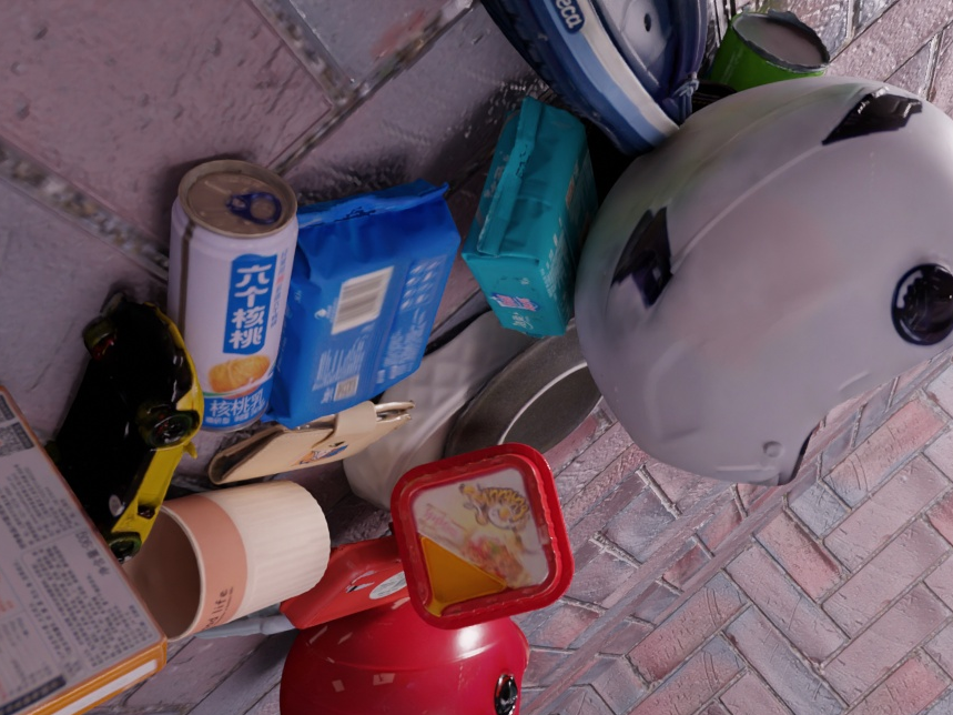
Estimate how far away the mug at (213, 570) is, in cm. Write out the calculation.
Opposite edges: (132, 584), (325, 516)
Actual size ≈ 12.9 cm
Size in pixels = sqrt((325 - 132)^2 + (584 - 516)^2) = 205 px
Focal length ≈ 1020 px
Distance from the camera = focal length * actual size / size in pixels = 1020 * 12.9 / 205 = 64.2 cm
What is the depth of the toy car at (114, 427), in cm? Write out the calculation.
Opposite edges: (164, 314), (97, 531)
Actual size ≈ 10.9 cm
Size in pixels = sqrt((164 - 97)^2 + (531 - 314)^2) = 227 px
Distance from the camera = focal length * actual size / size in pixels = 1020 * 10.9 / 227 = 49.0 cm
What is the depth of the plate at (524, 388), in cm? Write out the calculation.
Opposite edges: (442, 455), (580, 345)
Actual size ≈ 13.3 cm
Size in pixels = sqrt((580 - 442)^2 + (455 - 345)^2) = 176 px
Distance from the camera = focal length * actual size / size in pixels = 1020 * 13.3 / 176 = 77.1 cm
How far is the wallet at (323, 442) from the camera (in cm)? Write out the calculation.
Opposite edges: (208, 467), (410, 416)
Actual size ≈ 13.3 cm
Size in pixels = sqrt((410 - 208)^2 + (467 - 416)^2) = 208 px
Distance from the camera = focal length * actual size / size in pixels = 1020 * 13.3 / 208 = 65.2 cm
